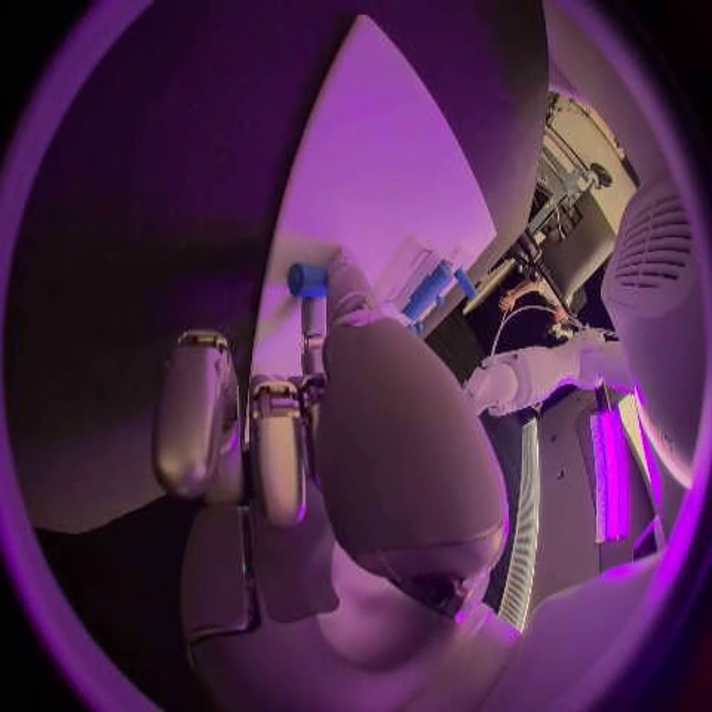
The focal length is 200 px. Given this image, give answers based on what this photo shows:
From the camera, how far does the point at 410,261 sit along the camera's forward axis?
0.524ft

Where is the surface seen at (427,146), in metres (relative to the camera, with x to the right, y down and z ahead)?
(0.045, -0.098, 0.087)

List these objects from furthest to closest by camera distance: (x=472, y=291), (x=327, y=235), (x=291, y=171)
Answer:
1. (x=472, y=291)
2. (x=327, y=235)
3. (x=291, y=171)

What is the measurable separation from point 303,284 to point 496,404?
42.4 cm

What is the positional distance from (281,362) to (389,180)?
14.2cm

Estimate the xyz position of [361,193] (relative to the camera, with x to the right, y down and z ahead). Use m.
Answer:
(0.005, -0.068, 0.093)

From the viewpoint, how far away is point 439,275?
0.584 feet

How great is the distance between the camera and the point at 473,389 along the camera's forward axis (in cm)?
36.2

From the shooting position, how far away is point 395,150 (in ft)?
0.269

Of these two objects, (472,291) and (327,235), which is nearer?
(327,235)

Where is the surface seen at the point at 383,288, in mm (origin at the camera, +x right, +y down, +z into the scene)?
(29, -49, 180)

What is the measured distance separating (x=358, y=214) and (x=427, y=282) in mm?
112

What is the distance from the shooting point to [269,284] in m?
0.105

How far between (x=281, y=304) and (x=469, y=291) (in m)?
0.268

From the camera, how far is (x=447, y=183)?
12.0cm

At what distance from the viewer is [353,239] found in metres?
0.115

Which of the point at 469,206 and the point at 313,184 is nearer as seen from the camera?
the point at 313,184

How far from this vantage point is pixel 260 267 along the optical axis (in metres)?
0.095

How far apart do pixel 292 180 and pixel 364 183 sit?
38 mm

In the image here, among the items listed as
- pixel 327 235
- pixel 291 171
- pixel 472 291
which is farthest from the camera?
pixel 472 291

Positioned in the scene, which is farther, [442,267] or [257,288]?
[442,267]

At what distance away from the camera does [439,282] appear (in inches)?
7.19

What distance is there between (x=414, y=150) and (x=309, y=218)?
0.068 m
